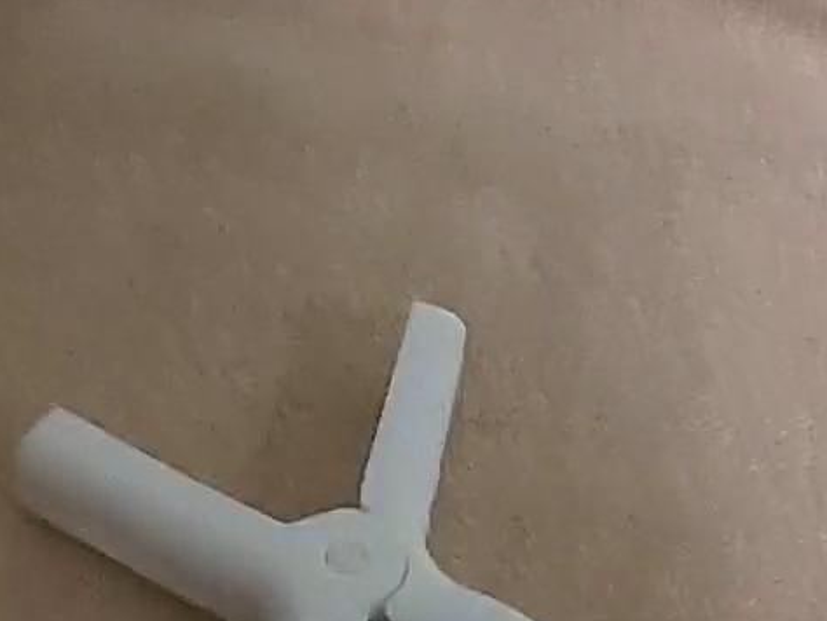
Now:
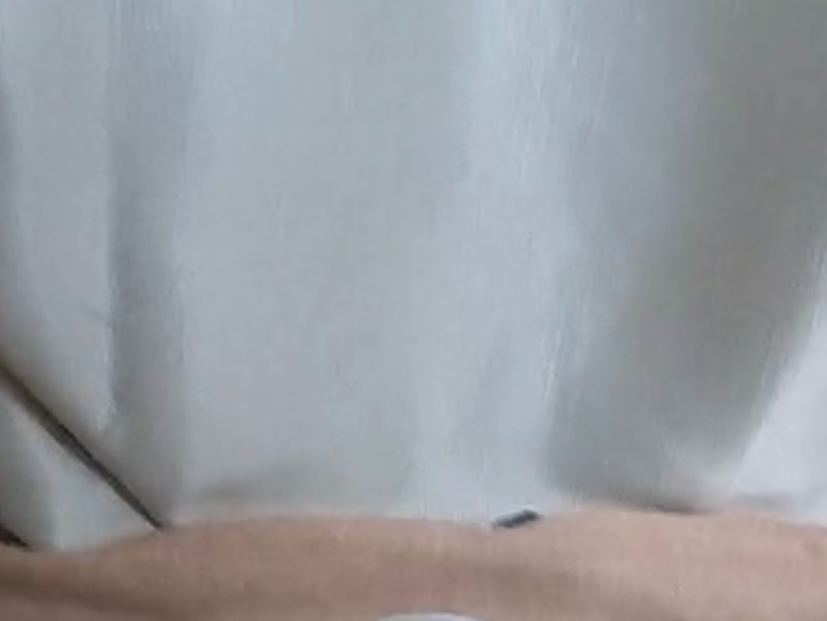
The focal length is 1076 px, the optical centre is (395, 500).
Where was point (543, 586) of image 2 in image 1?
out of view
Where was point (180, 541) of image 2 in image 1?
out of view
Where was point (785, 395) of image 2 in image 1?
out of view
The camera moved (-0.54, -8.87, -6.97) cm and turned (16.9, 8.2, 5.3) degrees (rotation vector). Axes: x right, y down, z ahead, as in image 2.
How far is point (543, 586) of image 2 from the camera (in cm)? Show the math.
Match in image 1: out of view, so can't triangulate
Depth by eye ≈ 34.2 cm
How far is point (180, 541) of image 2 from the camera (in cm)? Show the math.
Match in image 1: out of view, so can't triangulate
Depth by eye ≈ 32.5 cm
